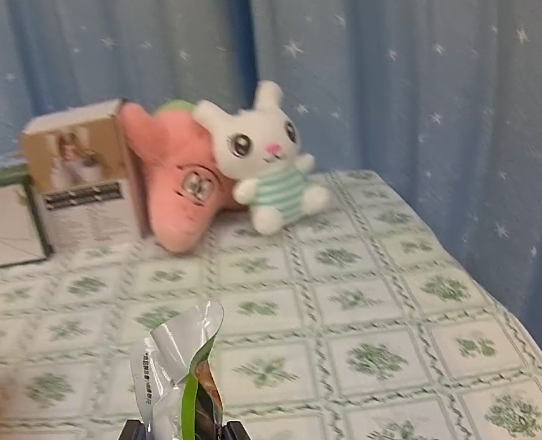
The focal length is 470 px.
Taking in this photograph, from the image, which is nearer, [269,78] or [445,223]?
[269,78]

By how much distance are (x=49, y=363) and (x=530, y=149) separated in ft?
2.76

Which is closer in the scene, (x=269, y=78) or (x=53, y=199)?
(x=53, y=199)

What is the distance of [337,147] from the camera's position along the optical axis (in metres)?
0.81

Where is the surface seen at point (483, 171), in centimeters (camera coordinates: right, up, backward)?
(40.5, 10.7, -84.2)

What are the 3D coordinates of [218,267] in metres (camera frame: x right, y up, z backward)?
(-0.061, -0.056, -0.556)

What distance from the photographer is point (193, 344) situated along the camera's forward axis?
0.14 metres

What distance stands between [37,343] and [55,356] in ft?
0.13

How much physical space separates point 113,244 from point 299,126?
1.195 ft

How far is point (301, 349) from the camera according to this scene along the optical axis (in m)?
0.42

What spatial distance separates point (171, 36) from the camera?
74.1 centimetres

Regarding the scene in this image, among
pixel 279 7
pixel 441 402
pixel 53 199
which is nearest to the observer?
pixel 441 402

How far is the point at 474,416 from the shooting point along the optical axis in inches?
13.25

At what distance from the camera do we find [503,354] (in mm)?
400

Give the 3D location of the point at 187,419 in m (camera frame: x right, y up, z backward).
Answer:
(-0.021, -0.052, -0.116)

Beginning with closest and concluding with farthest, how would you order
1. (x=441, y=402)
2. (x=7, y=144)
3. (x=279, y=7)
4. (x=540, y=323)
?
(x=441, y=402), (x=279, y=7), (x=7, y=144), (x=540, y=323)

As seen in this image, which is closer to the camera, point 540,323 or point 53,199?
point 53,199

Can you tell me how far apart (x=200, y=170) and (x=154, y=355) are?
0.51m

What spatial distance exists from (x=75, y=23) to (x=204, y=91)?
0.29 meters

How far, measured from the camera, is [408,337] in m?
0.43

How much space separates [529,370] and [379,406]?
155 millimetres

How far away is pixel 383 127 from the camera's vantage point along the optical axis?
33.00 inches

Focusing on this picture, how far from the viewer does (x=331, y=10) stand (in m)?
0.71
